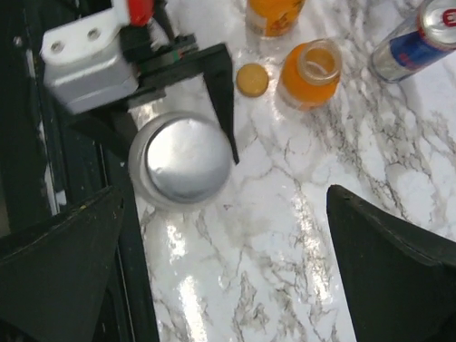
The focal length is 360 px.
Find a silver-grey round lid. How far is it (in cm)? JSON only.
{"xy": [188, 153], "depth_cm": 21.8}
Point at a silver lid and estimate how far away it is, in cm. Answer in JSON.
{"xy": [450, 14], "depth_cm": 29.9}
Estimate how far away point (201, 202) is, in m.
0.224
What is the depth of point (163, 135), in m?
0.218
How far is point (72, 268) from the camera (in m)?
0.103
